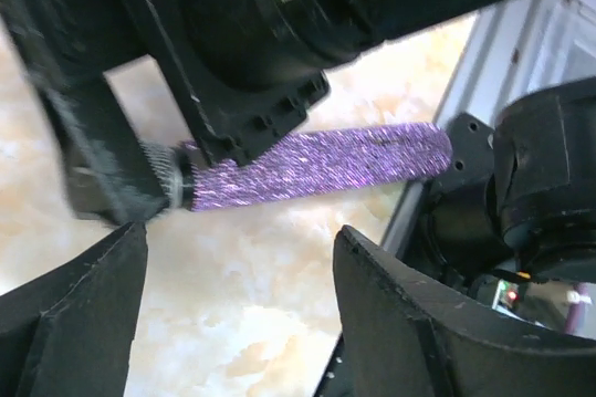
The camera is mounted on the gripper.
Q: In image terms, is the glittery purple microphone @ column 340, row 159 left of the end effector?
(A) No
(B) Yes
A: A
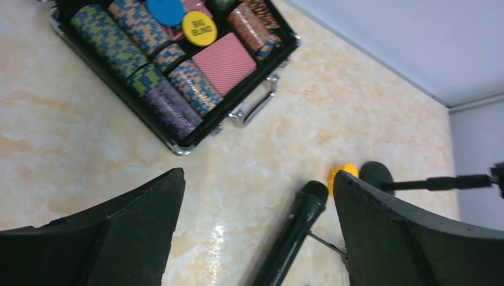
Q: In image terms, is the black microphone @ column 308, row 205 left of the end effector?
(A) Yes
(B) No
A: B
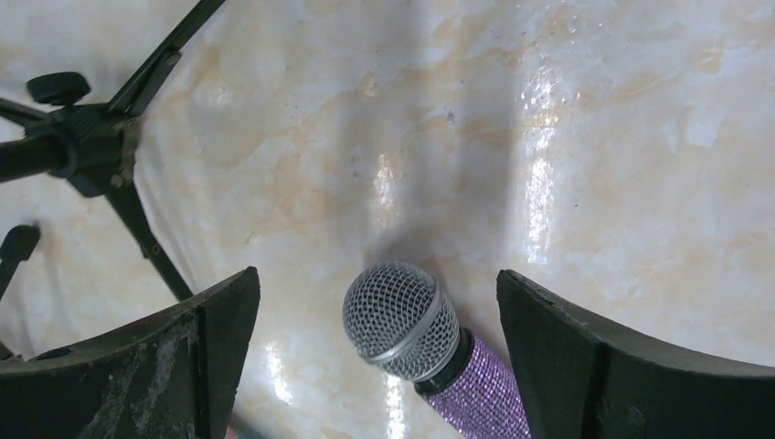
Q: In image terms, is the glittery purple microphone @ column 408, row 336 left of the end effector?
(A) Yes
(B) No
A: B
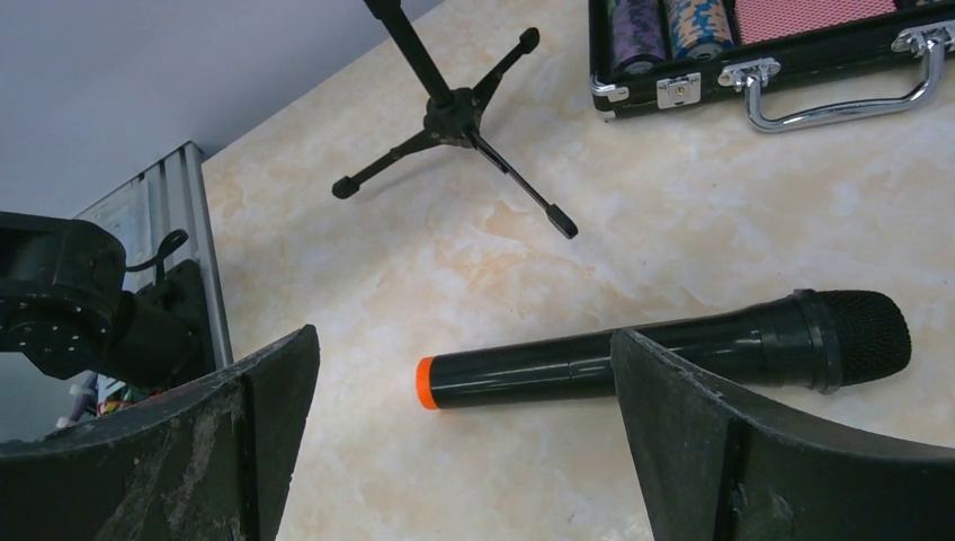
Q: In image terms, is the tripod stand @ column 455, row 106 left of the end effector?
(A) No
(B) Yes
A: B
